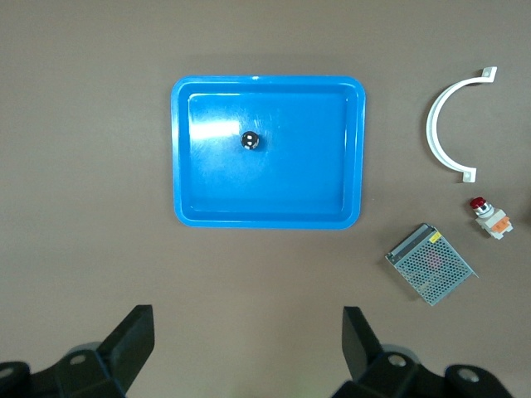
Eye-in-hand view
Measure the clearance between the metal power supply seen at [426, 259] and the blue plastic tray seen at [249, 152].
About 4 in
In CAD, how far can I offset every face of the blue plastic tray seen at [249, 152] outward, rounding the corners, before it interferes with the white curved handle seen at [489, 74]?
About 5 in
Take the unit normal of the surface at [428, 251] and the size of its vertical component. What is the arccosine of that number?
About 3°
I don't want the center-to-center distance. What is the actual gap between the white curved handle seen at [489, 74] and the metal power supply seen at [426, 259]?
About 4 in
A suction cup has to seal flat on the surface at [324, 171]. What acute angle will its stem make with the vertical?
About 0°
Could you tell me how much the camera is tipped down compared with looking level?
About 81°
